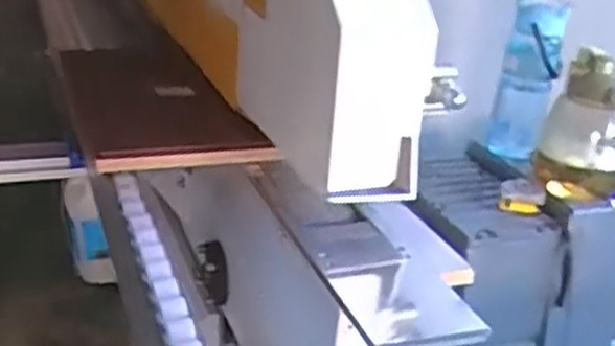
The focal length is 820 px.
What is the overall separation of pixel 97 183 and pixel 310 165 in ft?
2.345

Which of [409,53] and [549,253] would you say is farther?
[549,253]

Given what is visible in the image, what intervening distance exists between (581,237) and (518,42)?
0.299 metres

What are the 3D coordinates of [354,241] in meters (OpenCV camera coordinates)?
(0.057, 0.084, 0.991)

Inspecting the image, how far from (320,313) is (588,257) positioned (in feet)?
1.357

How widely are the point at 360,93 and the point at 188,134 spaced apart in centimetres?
63.0

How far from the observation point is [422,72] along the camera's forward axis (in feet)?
3.059

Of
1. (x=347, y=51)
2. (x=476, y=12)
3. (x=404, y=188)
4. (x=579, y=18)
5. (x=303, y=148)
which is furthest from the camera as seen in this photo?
(x=579, y=18)

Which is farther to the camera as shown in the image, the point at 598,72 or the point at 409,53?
the point at 598,72

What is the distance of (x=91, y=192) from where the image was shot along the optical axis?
1.760 metres

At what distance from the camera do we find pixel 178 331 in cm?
77.5

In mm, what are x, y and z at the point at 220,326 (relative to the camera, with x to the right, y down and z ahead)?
(-150, 264, 1398)

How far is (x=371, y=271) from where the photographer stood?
3.288 ft

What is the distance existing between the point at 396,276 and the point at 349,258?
7.5cm

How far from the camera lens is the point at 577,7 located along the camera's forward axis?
4.299ft

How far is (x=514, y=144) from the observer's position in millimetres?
1233

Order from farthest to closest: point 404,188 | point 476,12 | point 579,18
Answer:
point 579,18 > point 476,12 > point 404,188

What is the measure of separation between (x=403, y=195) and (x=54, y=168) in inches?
27.44

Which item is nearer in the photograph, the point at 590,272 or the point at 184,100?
the point at 590,272

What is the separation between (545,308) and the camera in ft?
3.459

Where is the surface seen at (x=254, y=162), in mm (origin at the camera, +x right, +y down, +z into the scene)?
(-74, -15, 1143)

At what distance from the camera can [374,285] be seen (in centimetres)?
100.0

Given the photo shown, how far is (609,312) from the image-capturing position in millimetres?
1134
